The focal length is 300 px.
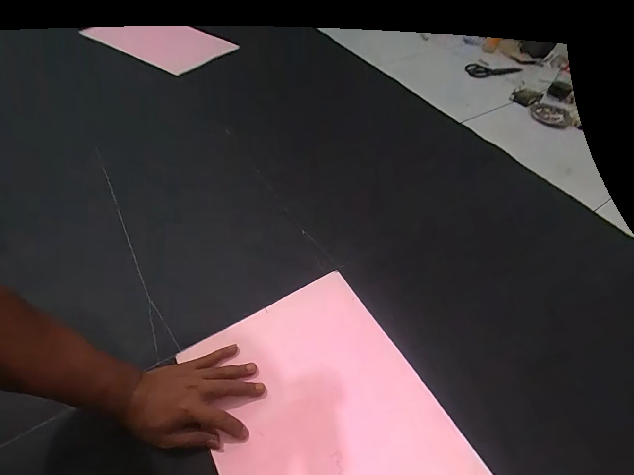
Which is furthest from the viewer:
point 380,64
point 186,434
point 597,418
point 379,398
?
point 380,64

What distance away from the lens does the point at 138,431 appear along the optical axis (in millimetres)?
354

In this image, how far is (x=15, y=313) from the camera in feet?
0.942

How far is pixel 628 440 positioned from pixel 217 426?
760mm

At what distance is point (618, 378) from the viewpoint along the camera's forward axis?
1.991 ft

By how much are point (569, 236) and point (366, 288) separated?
0.419 meters

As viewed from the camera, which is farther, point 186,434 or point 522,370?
point 522,370

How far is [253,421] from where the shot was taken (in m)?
0.401

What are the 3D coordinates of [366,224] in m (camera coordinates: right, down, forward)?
(0.083, -0.022, 0.508)

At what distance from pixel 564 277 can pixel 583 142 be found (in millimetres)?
468

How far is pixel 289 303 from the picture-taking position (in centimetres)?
50.5

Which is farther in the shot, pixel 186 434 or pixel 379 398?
pixel 379 398

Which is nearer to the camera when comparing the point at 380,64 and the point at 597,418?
the point at 597,418

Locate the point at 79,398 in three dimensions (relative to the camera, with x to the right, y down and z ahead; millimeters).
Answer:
(-257, 174, 327)

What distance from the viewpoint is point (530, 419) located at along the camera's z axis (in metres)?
0.635

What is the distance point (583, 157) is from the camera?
813 millimetres

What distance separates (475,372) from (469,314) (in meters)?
0.134

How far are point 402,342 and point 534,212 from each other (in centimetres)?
37.8

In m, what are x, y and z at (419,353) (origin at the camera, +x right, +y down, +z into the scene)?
(0.229, 0.261, 0.679)

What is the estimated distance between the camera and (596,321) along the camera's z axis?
628 millimetres

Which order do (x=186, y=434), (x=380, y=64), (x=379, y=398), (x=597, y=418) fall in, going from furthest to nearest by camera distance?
(x=380, y=64)
(x=597, y=418)
(x=379, y=398)
(x=186, y=434)

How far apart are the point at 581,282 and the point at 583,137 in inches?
19.09

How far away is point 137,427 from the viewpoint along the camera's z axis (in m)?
0.349
